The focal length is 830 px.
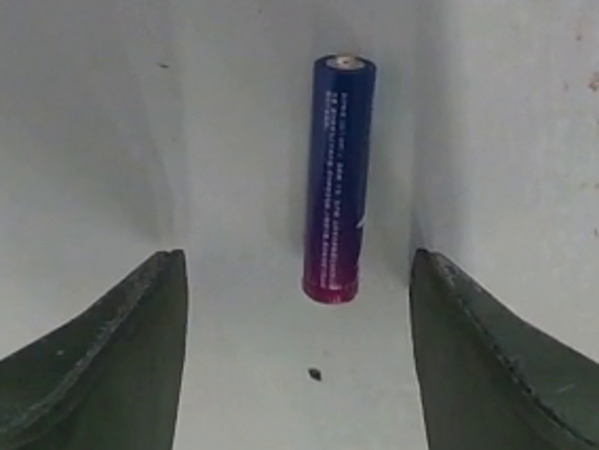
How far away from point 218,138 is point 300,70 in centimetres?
2.0

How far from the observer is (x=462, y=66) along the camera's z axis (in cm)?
13.5

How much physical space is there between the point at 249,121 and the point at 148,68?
2.0 centimetres

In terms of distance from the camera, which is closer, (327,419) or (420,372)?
(420,372)

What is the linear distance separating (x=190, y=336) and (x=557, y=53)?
0.288 feet

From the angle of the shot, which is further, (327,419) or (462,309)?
(327,419)

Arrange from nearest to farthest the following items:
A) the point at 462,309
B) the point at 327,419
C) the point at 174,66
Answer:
the point at 462,309 < the point at 174,66 < the point at 327,419

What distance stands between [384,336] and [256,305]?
2.5 centimetres

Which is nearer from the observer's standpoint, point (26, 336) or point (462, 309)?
point (462, 309)

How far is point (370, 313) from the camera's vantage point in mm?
158

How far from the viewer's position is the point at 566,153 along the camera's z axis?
13.9cm

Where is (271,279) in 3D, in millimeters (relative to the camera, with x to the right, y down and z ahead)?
(-5, 10, 158)

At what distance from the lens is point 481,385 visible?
0.095 meters

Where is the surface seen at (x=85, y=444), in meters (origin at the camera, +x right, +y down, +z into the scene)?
(-0.022, 0.022, 0.086)

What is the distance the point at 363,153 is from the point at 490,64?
0.025m

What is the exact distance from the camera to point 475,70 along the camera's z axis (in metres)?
0.135

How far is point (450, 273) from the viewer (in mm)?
132

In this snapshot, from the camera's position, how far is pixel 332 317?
15.9 cm

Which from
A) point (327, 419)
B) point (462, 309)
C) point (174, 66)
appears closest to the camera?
point (462, 309)

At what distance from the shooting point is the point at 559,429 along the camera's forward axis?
0.074 metres

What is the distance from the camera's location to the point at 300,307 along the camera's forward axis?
16.0cm

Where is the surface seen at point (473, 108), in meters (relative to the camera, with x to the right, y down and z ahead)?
(0.029, -0.020, 0.138)

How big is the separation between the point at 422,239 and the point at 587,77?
0.040 metres
